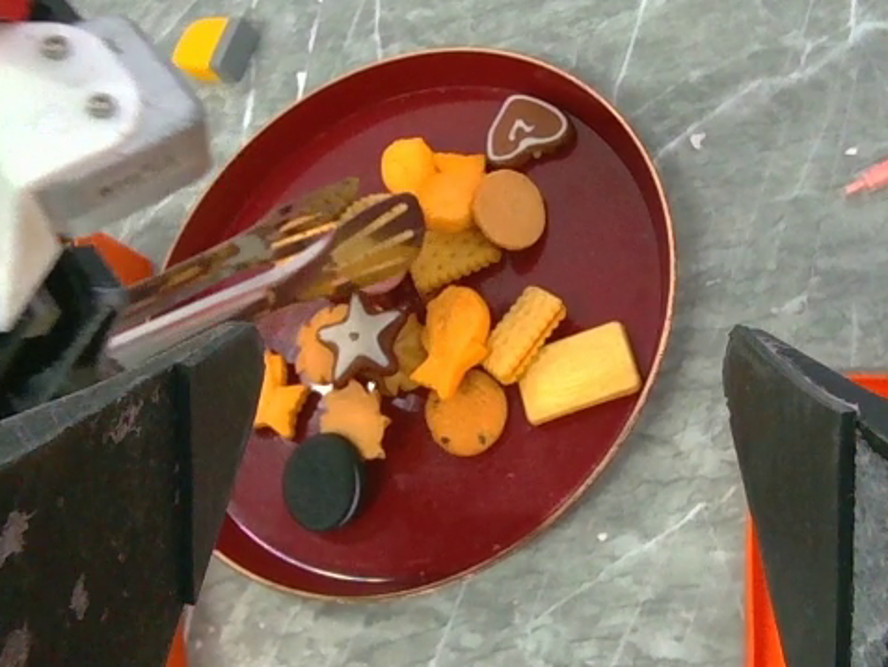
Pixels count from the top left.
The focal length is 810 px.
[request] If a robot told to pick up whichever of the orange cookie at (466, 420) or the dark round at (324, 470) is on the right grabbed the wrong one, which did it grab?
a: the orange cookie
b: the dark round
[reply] b
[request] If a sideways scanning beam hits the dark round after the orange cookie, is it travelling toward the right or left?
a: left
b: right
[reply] a
